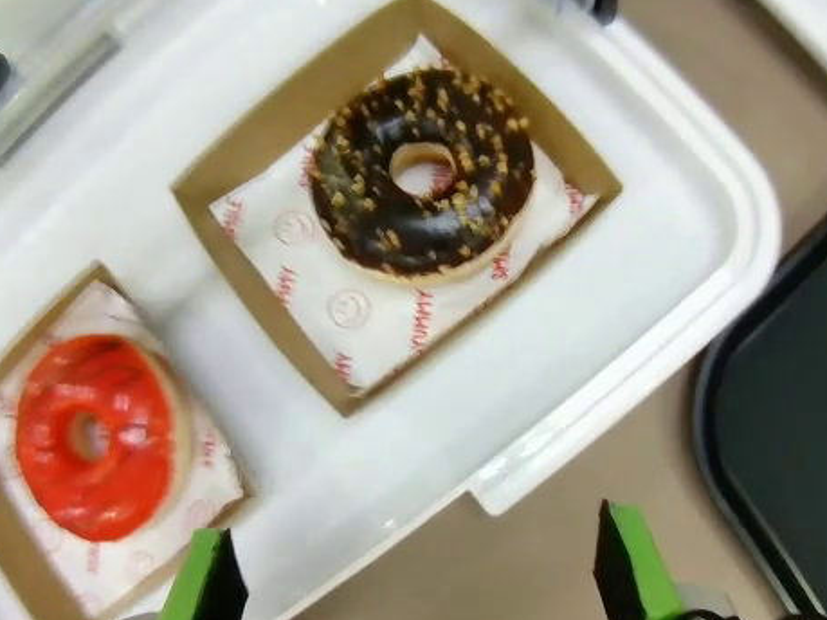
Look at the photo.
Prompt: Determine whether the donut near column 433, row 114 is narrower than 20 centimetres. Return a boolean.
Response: True

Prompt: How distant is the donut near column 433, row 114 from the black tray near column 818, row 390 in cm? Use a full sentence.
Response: The estimated distance from the donut near column 433, row 114 to the black tray near column 818, row 390 is 20.9 centimetres.

